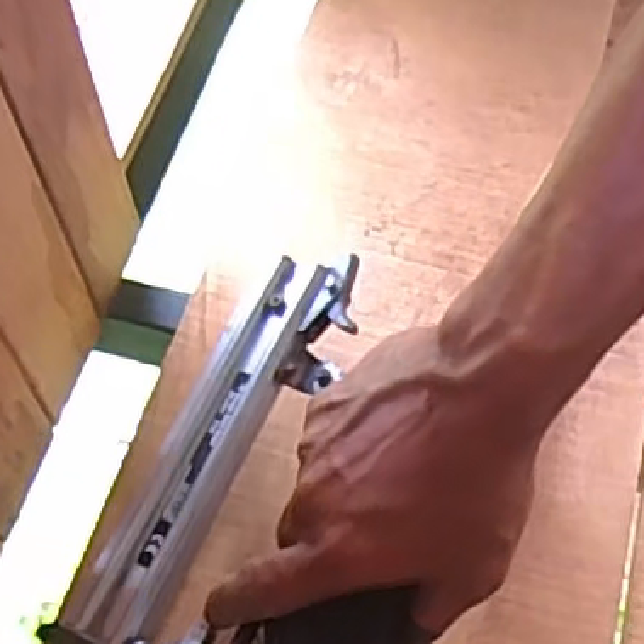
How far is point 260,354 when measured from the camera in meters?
0.493

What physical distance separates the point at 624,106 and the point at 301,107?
0.326m

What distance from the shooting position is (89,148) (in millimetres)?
526

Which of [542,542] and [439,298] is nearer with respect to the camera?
[542,542]

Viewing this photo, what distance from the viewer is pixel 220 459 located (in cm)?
47.7

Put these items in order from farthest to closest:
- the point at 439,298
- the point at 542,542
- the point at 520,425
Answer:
the point at 439,298 → the point at 542,542 → the point at 520,425

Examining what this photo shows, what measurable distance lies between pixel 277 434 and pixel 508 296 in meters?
0.203

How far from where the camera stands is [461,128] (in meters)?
0.628

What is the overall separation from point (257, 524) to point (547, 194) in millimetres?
246

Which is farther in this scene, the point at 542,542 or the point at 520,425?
the point at 542,542

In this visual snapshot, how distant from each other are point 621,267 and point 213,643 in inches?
9.09

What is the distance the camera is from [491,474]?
0.385 meters

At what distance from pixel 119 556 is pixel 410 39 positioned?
37.3cm

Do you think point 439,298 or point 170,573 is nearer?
point 170,573

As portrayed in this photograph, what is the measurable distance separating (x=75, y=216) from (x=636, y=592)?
33.6 centimetres

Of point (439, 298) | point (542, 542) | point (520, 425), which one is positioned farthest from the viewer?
point (439, 298)

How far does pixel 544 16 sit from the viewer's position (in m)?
0.677

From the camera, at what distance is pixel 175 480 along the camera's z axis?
0.475 m

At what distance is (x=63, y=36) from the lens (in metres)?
0.470

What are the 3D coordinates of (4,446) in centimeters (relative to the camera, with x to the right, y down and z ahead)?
(-15.5, 6.1, 51.4)

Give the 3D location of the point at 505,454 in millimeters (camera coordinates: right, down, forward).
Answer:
(68, 49, 386)

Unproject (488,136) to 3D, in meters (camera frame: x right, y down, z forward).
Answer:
(0.100, -0.111, 0.625)

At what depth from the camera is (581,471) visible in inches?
21.31
